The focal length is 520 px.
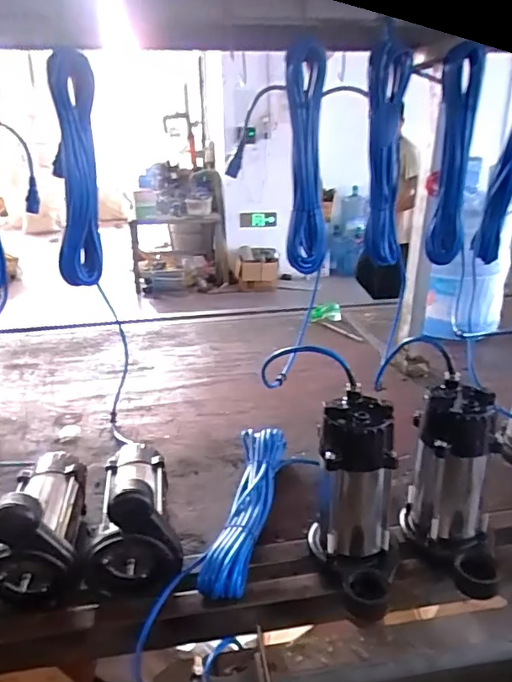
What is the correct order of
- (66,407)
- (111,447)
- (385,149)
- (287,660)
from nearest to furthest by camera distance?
(287,660), (385,149), (111,447), (66,407)

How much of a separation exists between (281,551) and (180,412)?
1.398 feet

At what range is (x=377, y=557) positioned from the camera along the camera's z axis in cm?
65.7

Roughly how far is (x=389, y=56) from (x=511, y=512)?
711mm

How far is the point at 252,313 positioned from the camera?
5.414 feet

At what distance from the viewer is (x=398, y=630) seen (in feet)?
2.00

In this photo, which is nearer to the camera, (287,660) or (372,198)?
(287,660)

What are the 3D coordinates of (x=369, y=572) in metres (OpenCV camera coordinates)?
(0.140, 0.287, 0.644)

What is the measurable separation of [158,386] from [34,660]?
63.9cm

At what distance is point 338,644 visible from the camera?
594 millimetres

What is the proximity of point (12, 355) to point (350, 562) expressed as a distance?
110.8 centimetres

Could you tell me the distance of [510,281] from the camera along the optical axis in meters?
1.92

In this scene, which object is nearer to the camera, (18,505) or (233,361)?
(18,505)

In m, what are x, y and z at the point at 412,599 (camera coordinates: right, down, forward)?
(0.207, 0.343, 0.690)

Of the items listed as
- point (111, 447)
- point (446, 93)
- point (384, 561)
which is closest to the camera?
point (384, 561)

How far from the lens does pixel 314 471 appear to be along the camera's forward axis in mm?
868

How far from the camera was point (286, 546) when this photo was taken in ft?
2.44

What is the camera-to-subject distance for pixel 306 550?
73.5cm

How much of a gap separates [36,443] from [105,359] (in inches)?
15.31

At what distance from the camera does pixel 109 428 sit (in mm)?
1045

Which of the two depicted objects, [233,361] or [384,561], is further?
[233,361]

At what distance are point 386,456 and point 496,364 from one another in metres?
0.89

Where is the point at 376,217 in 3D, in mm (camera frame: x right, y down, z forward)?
(208, -214, 900)
